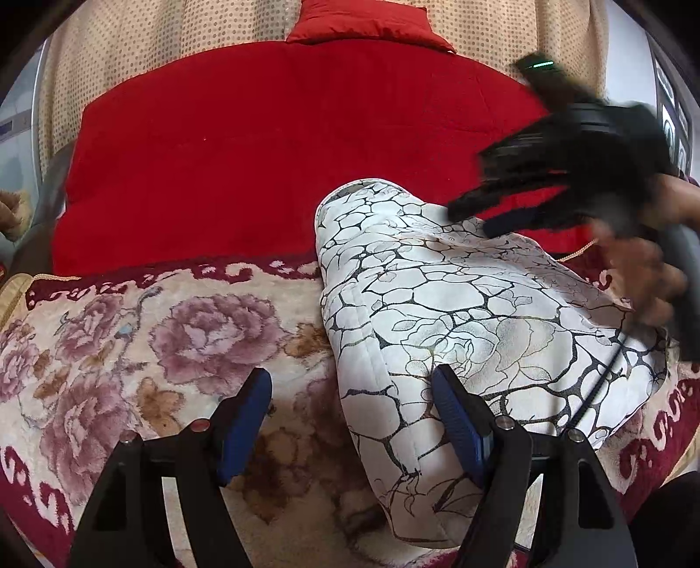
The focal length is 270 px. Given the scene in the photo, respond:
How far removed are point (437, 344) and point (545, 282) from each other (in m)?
0.087

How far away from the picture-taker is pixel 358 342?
5.52 inches

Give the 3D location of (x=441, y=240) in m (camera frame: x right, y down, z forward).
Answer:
(0.070, -0.045, 0.193)

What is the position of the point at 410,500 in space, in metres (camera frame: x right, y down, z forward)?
(0.024, 0.077, 0.081)

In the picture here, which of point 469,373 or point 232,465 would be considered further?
point 469,373

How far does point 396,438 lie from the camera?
9.9 cm

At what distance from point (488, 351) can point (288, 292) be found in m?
0.218

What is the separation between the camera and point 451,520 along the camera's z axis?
0.217 feet

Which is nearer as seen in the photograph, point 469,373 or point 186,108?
point 469,373

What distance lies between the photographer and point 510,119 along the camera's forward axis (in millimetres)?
439

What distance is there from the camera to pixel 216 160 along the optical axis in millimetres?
380

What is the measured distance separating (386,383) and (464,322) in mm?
53

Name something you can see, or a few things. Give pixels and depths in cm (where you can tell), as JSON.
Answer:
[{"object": "red cushion", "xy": [285, 153], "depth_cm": 39.8}, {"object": "red pillow", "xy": [362, 21]}, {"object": "floral plush blanket", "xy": [153, 341], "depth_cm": 21.0}, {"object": "white padded garment", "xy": [459, 315], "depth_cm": 13.6}]

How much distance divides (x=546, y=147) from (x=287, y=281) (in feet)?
0.916

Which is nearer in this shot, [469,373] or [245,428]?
[245,428]

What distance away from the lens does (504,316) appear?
0.411ft

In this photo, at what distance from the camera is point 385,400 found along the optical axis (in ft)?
0.366

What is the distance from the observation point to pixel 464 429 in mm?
75
